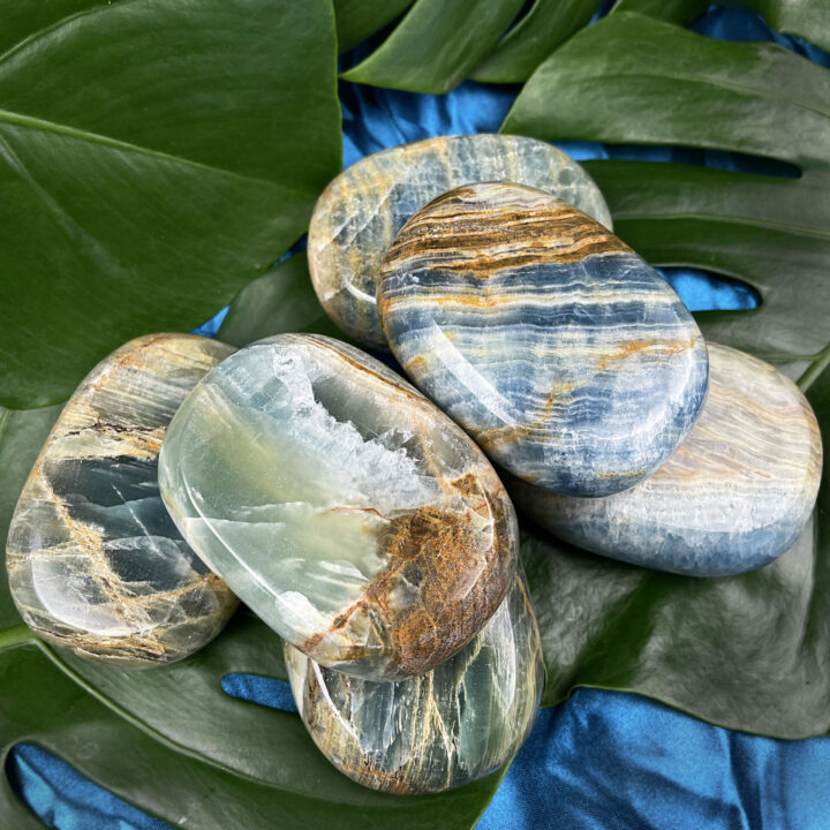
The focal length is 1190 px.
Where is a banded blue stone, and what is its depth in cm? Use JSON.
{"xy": [542, 338], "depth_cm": 21.0}
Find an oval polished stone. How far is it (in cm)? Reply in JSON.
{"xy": [339, 504], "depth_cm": 20.0}
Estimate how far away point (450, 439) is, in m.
0.21
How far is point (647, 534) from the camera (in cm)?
23.2
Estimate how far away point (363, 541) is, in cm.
20.0
